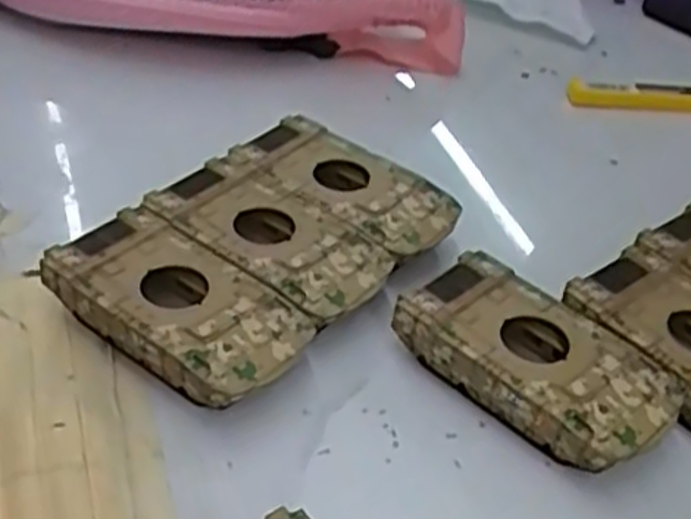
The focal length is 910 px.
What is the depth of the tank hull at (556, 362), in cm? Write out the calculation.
Edge pixels: (418, 288), (653, 444)
Actual size ≈ 10.1 cm
Size in the image = √((653 − 418)² + (444 − 288)²) = 282 px
Depth = focal length × actual size / size in the image = 910 × 10.1 / 282 = 32.6 cm
